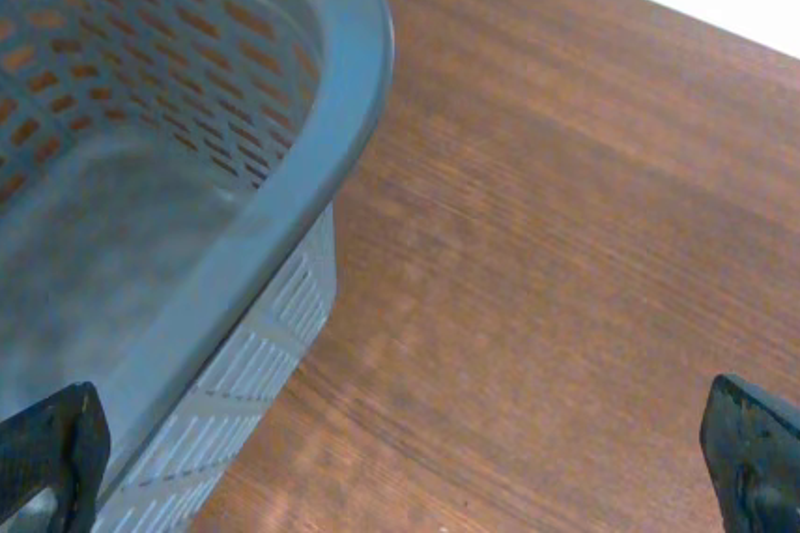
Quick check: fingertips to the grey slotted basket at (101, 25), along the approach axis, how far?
278 mm.
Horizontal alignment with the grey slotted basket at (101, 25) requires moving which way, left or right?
Confirmed: left.
